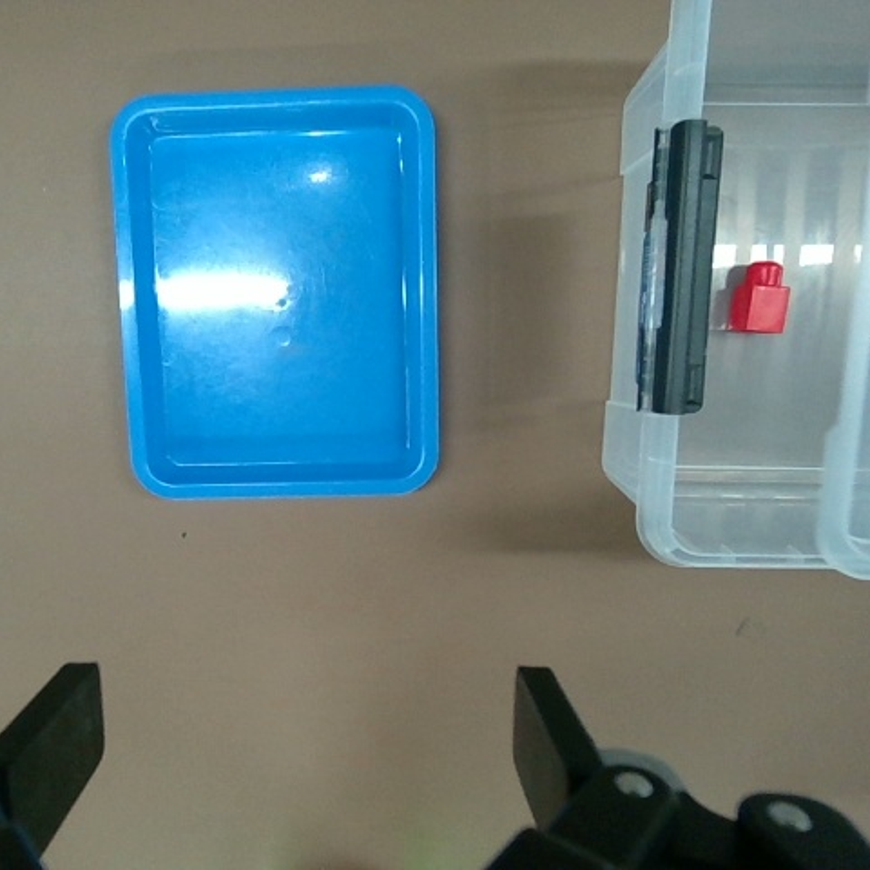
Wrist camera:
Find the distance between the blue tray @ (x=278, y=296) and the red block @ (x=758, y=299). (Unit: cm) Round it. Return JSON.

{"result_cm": 40}

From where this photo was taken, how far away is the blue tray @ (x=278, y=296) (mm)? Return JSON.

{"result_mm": 611}

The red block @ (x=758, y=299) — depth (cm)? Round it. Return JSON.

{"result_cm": 57}

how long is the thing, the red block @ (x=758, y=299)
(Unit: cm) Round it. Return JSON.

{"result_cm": 6}

